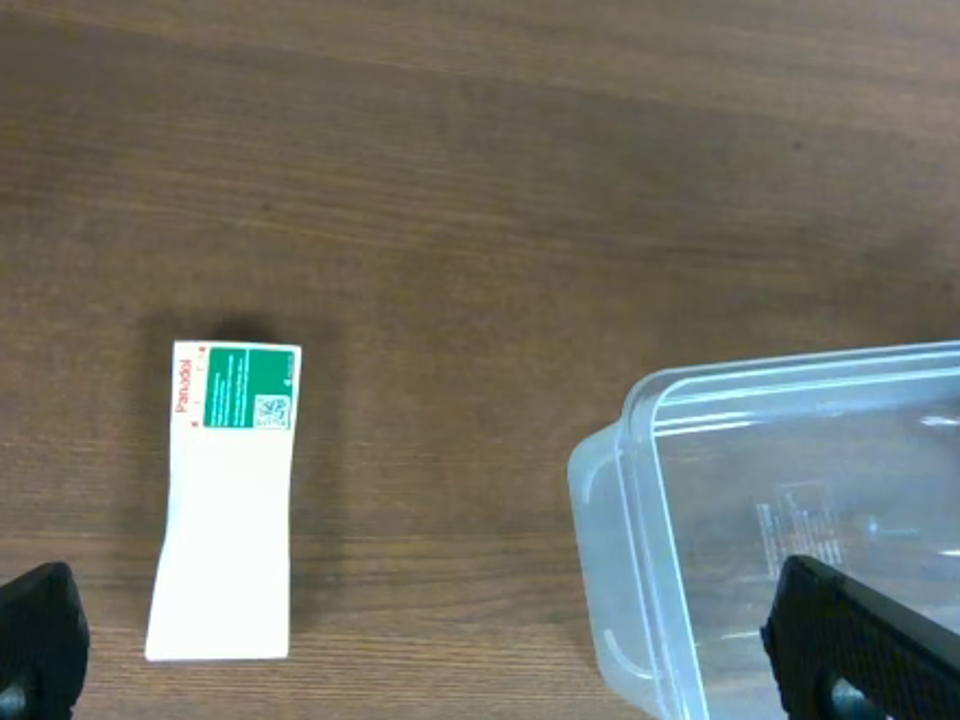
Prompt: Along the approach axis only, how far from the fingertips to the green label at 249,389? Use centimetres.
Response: 17.6 centimetres

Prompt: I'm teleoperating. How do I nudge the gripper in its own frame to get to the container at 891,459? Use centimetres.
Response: right by 23.1 centimetres, down by 13.3 centimetres, forward by 22.3 centimetres

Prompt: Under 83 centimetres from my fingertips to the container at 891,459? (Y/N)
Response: Y

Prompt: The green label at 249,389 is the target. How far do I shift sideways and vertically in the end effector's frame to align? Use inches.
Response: left by 2.9 inches, down by 2.6 inches

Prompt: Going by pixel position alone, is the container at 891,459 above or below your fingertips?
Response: above

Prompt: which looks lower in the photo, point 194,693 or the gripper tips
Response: point 194,693

